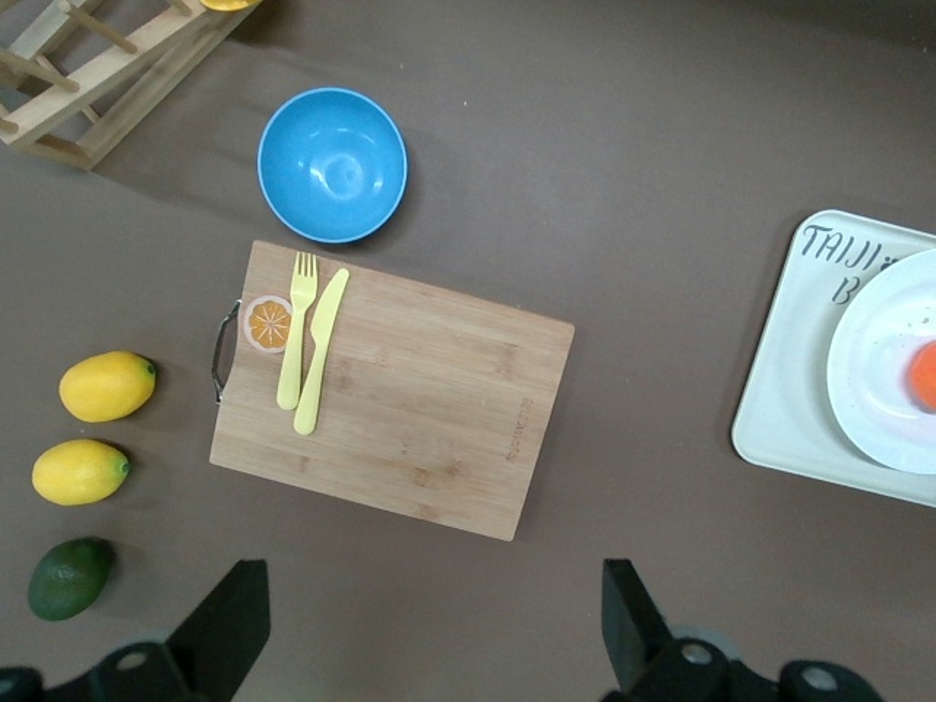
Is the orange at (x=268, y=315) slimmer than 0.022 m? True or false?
False.

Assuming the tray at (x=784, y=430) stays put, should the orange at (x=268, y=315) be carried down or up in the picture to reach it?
down

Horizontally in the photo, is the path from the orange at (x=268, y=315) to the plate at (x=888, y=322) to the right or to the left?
right

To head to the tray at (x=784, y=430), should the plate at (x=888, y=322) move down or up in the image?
down

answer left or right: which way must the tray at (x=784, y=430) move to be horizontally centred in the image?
left

